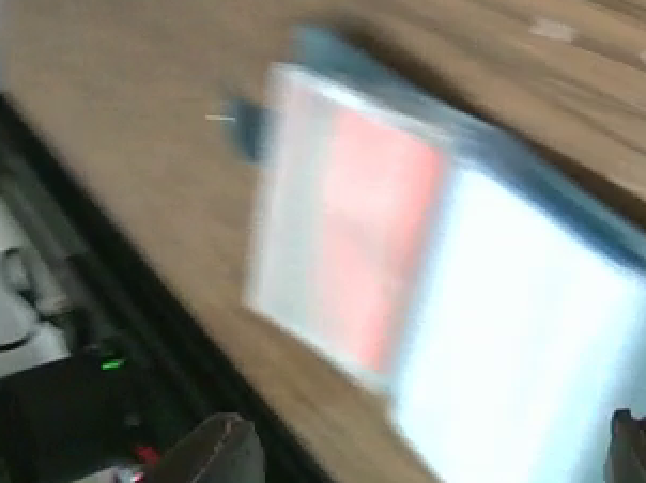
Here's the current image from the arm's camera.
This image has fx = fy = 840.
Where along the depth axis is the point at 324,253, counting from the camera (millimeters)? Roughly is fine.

Roughly 270 mm.

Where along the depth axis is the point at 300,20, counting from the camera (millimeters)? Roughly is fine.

Roughly 285 mm.

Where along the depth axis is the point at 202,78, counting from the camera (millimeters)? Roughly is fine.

Roughly 353 mm.

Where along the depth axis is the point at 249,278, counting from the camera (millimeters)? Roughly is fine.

Roughly 355 mm.

